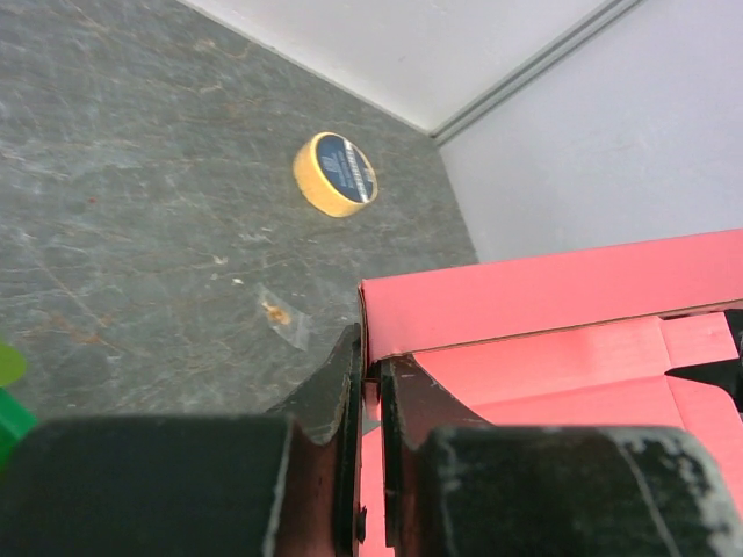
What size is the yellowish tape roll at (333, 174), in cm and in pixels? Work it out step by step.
Real size ≈ 9.9 cm
Opposite edges: (304, 145), (364, 205)
Apparent size = √((364 - 304)² + (205 - 145)²) = 85 px
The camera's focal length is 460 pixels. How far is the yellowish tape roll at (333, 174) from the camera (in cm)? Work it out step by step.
Distance from the camera = focal length × real size / apparent size = 460 × 9.9 / 85 = 53.6 cm
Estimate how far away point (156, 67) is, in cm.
45.2
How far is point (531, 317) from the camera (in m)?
0.110
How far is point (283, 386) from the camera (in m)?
0.408
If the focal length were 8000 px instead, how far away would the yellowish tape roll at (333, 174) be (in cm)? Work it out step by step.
Distance from the camera = focal length × real size / apparent size = 8000 × 9.9 / 85 = 931.8 cm
